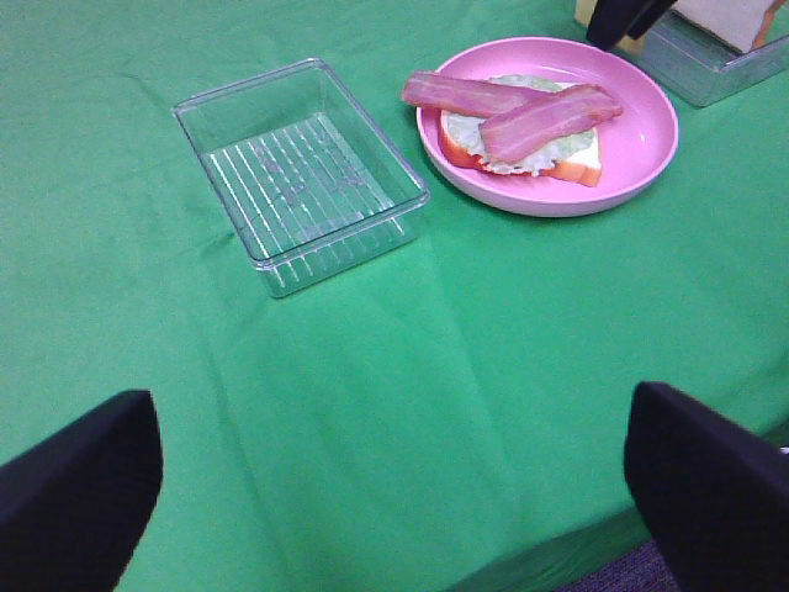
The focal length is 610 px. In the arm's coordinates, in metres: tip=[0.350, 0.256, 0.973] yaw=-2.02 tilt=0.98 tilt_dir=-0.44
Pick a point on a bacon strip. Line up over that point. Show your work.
Bacon strip: pixel (513, 135)
Where the gripper would land: below the image
Offset right in the image ~ 0.096 m
Offset up in the image ~ 0.317 m
Image right, in the arm's axes = (cos(yaw), sin(yaw)) = (cos(-2.02), sin(-2.02)) = (-0.434, -0.901)
Image up, in the arm's axes = (-sin(yaw), cos(yaw)) = (0.901, -0.434)
Move = offset right * image right + offset up * image up = 0.096 * (-0.434, -0.901) + 0.317 * (0.901, -0.434) = (0.244, -0.224) m
New position = tip + move = (0.350, 0.256) + (0.244, -0.224) = (0.594, 0.032) m
Length of the move = sqrt(0.244**2 + (-0.224)**2) = 0.331 m
Lined up already (within 0.02 m)? 0.331 >= 0.02, so no
